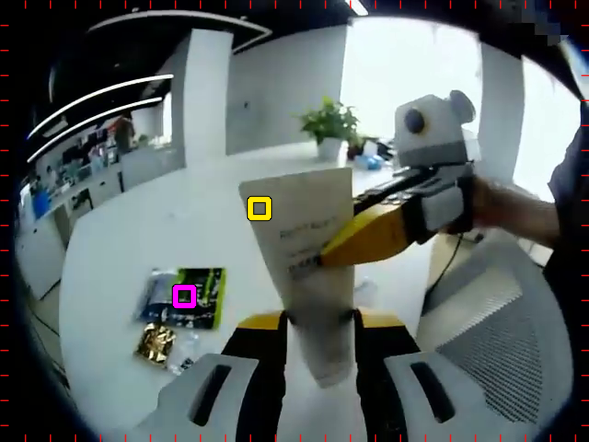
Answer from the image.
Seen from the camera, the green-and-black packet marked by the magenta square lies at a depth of 234 millimetres.
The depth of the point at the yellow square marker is 84 millimetres.
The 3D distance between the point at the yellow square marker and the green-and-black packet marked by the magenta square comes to 253 millimetres.
